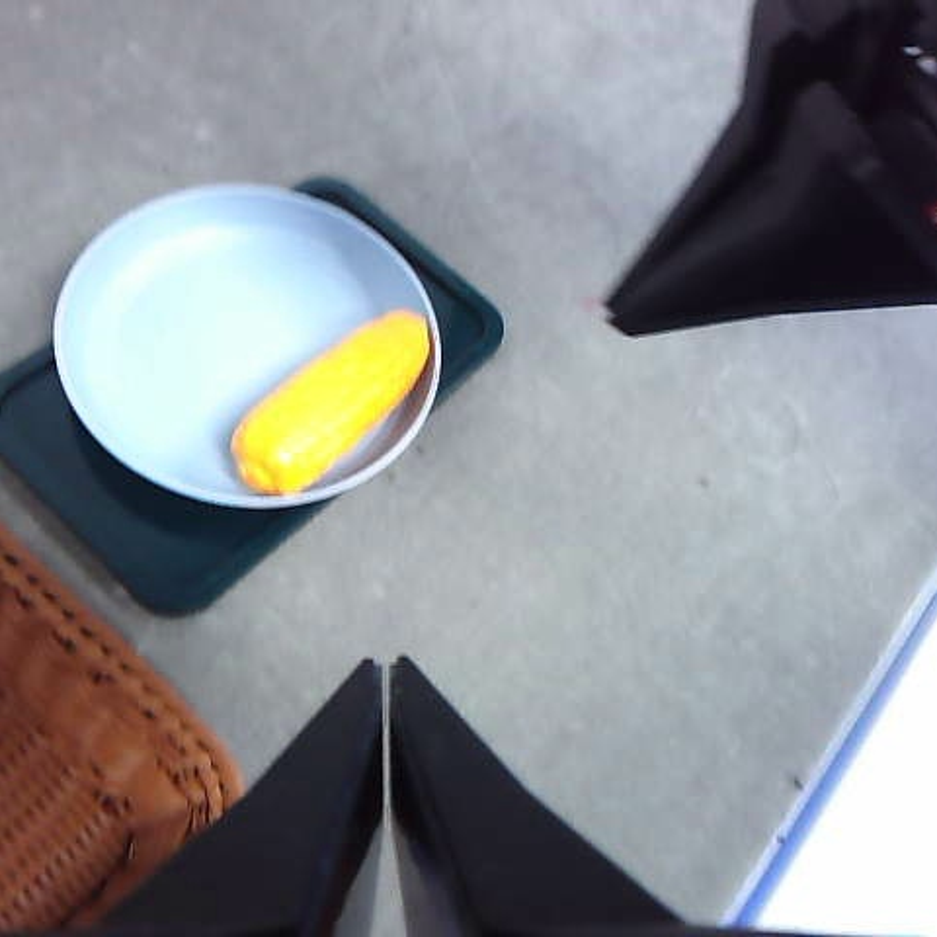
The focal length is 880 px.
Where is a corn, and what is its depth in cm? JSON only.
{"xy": [330, 401], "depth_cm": 45.8}
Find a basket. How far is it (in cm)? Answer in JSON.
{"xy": [43, 783], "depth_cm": 37.7}
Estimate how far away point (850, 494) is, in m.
0.537
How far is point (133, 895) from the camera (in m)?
0.071
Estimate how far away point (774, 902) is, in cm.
41.1
